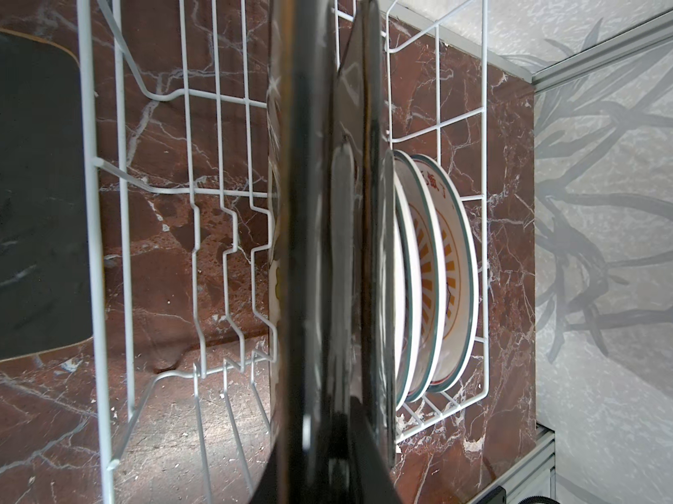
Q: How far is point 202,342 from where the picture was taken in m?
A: 0.263 m
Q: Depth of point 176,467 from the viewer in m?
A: 0.254 m
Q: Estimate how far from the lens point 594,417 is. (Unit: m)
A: 0.603 m
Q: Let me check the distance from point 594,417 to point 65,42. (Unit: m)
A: 0.957 m
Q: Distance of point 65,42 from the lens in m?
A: 0.208 m
